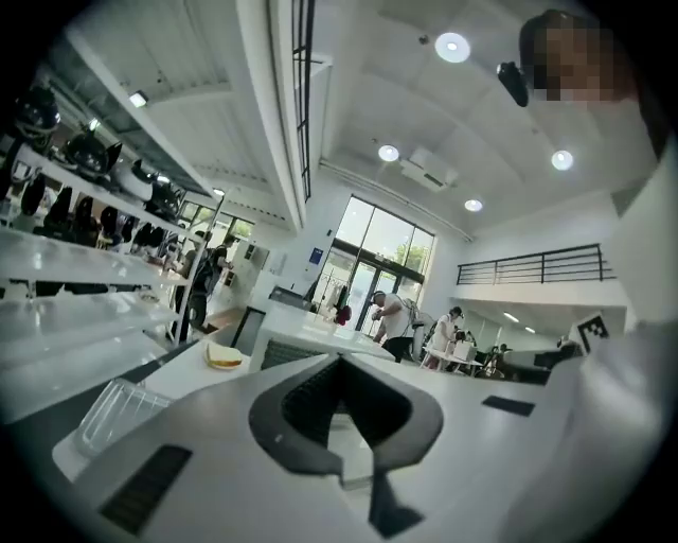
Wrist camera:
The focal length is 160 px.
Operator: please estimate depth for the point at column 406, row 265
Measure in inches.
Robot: 206.5
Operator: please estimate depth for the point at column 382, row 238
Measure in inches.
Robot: 206.4
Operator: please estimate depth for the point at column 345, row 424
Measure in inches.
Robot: 16.5
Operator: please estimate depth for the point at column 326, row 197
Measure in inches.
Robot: 191.1
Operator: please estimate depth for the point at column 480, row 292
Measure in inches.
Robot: 157.5
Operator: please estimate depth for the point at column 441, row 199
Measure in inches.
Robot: 190.8
